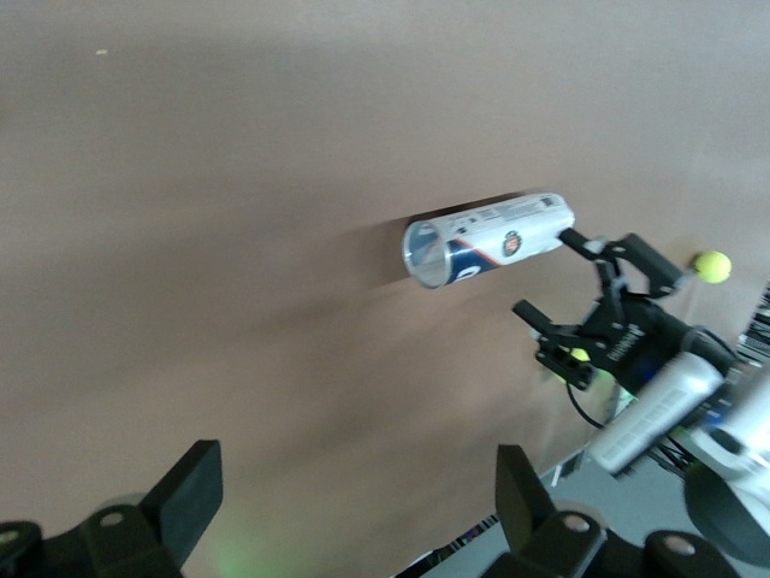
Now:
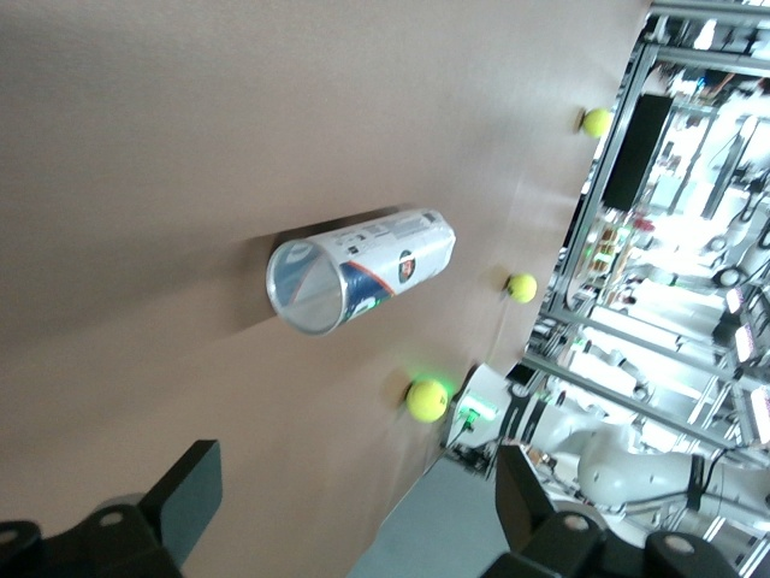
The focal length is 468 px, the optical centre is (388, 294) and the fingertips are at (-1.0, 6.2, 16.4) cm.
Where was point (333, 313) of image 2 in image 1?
[442, 276]
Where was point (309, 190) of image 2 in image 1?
[435, 184]
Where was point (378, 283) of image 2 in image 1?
[480, 256]
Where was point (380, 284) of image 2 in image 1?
[482, 257]
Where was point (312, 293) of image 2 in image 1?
[435, 259]
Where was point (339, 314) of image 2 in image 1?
[445, 277]
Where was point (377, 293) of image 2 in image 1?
[480, 263]
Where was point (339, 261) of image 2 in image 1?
[447, 239]
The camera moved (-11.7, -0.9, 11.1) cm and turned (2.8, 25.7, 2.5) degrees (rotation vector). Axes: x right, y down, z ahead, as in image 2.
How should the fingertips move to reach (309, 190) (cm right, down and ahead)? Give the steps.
Same point in image 1: (435, 184)
Lens distortion: small
Corrected for the turn = (435, 184) rotated by (-2.8, -25.7, -2.5) degrees = (214, 205)
Disparity in x = 214 − 309 = -95 px
Pixels from centre = 214 − 388 = -174 px
Depth = (focal length × move right − pixels from centre × move ahead) / disparity = (468 × (-11.7) − (-174) × 11.1) / (-95) = (-5475.6 − (-1931.4)) / (-95) = -3544.2 / (-95) = 37.3 cm
Right of the camera = (x − centre x) × depth / focal length = (309 − 388) × 37.3 / 468 = -6.3 cm
Down from the camera = (y − centre y) × depth / focal length = (190 − 294) × 37.3 / 468 = -8.3 cm
Offset = (right, down, depth) − fingertips = (-6.3, -8.3, 37.3) − (-1.0, 6.2, 16.4) = (-5.3, -14.5, 20.9) cm
Would closing now pinch that exact spot? no
